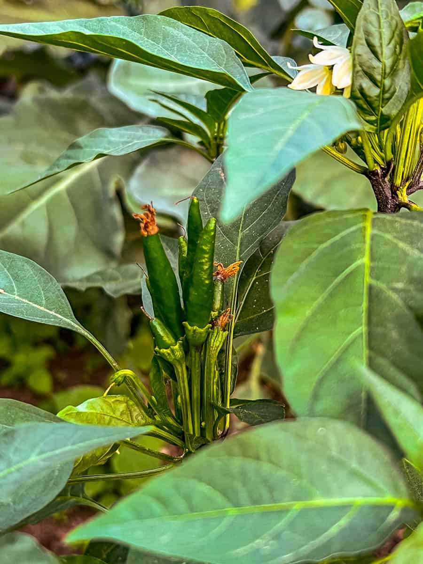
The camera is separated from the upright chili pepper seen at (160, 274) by 9.2 in.
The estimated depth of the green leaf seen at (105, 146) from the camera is 11.1 in.
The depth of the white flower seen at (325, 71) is 9.7 in.
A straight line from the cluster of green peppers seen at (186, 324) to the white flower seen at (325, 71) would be 3.5 in long.
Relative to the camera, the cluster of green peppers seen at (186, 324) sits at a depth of 9.2 in.
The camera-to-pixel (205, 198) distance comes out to 10.3 in.
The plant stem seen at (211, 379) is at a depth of 9.5 in.
